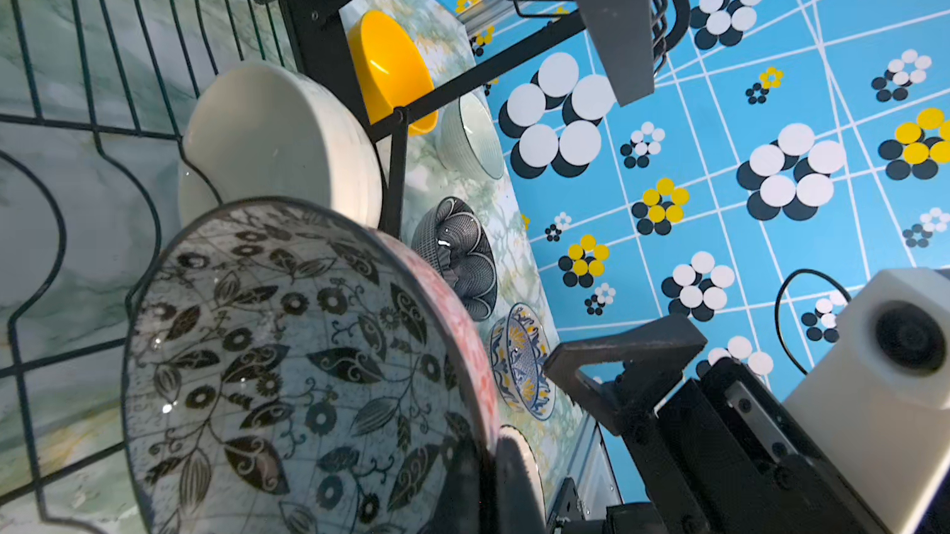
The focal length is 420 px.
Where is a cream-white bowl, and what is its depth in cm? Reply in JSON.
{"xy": [314, 140], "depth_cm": 18.6}
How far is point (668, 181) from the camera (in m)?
0.718
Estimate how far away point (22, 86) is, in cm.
18.4
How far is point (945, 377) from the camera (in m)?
0.126
